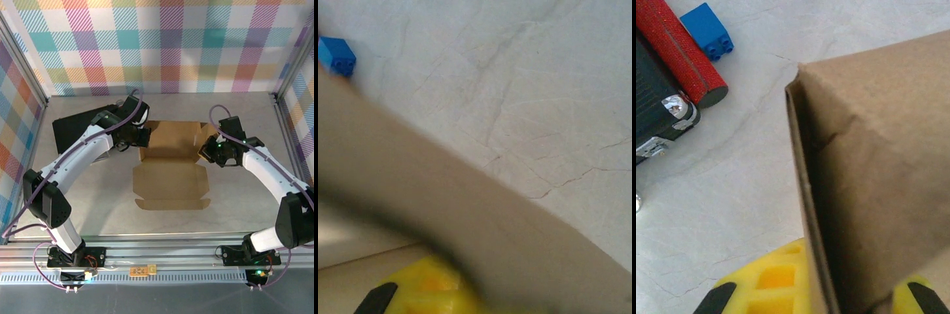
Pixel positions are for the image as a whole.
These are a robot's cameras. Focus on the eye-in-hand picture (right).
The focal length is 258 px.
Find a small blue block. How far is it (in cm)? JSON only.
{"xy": [709, 30], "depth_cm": 25.9}
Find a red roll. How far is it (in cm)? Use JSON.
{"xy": [680, 52], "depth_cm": 24.7}
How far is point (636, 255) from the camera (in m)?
0.267
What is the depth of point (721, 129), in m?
0.285
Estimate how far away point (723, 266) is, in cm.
27.6
